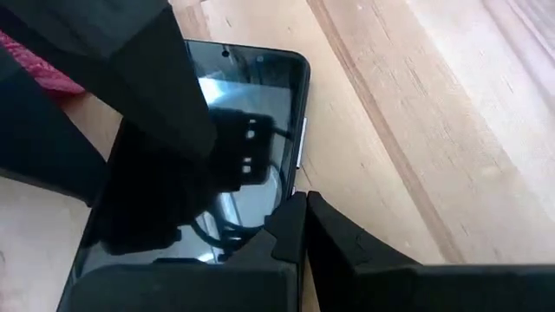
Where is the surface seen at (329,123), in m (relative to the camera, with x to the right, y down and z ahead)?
(0.020, -0.015, 0.115)

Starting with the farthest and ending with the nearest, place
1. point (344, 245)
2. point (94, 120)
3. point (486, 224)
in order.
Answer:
point (94, 120), point (486, 224), point (344, 245)

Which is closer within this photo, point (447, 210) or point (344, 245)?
point (344, 245)

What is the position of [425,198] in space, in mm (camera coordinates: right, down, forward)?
(54, 15, 104)

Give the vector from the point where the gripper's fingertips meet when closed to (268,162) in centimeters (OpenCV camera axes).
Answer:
(-1.5, -1.8, 0.0)

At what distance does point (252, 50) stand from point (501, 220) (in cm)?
11.6

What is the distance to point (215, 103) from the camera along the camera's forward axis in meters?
0.117

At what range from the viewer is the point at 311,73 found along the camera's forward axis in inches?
4.81

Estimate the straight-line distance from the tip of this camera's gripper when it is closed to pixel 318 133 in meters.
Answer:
0.031

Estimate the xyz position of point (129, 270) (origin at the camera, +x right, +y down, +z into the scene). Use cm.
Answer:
(-1.8, 1.4, 3.4)

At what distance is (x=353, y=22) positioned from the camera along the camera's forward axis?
0.127 m

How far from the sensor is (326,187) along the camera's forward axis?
4.27 inches

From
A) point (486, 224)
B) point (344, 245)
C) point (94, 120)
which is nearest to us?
point (344, 245)

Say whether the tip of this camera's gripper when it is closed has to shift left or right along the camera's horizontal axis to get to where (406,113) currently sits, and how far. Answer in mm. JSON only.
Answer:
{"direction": "right", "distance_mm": 41}

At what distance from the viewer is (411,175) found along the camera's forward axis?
0.350 feet

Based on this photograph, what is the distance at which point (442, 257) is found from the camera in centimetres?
9.8

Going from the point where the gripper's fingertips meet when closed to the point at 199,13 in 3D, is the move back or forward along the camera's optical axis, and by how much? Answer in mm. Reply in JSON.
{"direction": "forward", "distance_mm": 26}

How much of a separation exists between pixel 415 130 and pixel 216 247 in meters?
0.089

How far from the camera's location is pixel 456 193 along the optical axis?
0.340ft

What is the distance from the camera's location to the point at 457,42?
12.0cm

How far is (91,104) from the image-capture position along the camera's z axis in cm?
12.8

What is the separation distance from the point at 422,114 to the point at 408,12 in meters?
0.050

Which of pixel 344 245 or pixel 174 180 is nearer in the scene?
pixel 344 245

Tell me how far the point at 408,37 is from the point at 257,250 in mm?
113

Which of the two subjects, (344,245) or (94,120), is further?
(94,120)

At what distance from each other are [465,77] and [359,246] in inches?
3.71
